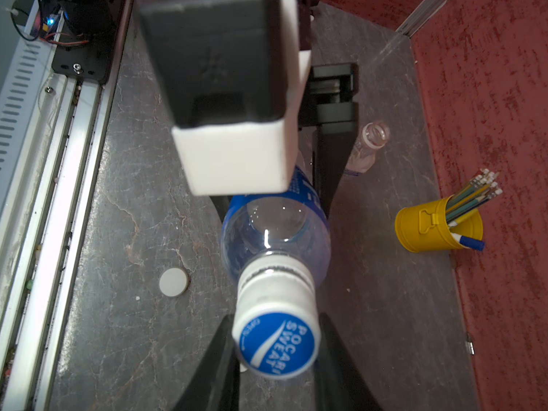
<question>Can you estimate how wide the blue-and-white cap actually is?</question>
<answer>roughly 26 mm</answer>
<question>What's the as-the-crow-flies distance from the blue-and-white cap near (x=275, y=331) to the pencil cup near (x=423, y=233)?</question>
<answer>It comes to 471 mm.</answer>
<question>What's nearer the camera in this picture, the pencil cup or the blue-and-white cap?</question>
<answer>Pretty sure it's the blue-and-white cap.</answer>
